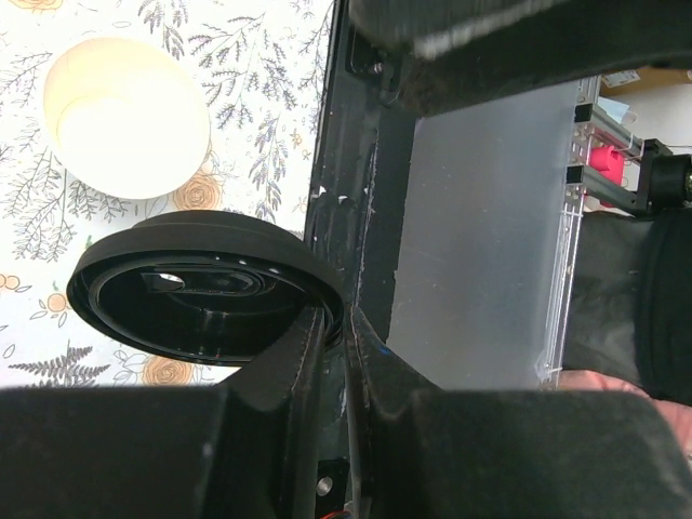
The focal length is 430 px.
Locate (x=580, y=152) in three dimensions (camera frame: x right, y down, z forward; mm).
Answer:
(435, -198, 753)

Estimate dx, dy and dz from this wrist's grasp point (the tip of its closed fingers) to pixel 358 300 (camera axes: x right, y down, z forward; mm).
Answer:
(24, 22, 311)

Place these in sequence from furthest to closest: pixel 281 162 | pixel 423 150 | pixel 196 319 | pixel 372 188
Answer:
pixel 423 150 > pixel 372 188 > pixel 281 162 > pixel 196 319

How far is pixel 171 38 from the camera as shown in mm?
325

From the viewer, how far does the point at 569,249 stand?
29.77 inches

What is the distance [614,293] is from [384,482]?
3.489 feet

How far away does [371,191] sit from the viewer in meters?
0.458

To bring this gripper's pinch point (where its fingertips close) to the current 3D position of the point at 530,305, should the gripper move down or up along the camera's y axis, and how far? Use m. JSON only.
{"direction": "down", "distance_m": 0.051}

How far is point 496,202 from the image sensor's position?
0.606m

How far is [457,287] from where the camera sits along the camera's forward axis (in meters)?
0.567

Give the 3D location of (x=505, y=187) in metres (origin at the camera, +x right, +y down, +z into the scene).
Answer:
(0.245, -0.111, 0.617)

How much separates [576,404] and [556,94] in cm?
78.5

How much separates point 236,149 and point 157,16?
11.2 centimetres

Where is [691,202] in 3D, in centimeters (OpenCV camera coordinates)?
(73.1, -12.5, 86.6)

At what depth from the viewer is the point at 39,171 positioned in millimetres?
283

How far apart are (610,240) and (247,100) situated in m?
0.887

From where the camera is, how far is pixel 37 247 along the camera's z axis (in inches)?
11.24

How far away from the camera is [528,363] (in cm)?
70.4

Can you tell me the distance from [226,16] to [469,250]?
40.2 centimetres

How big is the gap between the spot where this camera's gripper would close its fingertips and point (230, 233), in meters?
0.052

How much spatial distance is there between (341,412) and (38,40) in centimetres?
41.3

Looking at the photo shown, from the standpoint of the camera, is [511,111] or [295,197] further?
[511,111]

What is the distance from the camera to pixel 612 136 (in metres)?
0.776

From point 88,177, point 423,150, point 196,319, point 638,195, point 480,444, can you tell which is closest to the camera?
point 480,444

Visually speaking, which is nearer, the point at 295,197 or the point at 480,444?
the point at 480,444

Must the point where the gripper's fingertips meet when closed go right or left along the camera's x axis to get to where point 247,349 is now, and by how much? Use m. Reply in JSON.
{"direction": "left", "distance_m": 0.035}
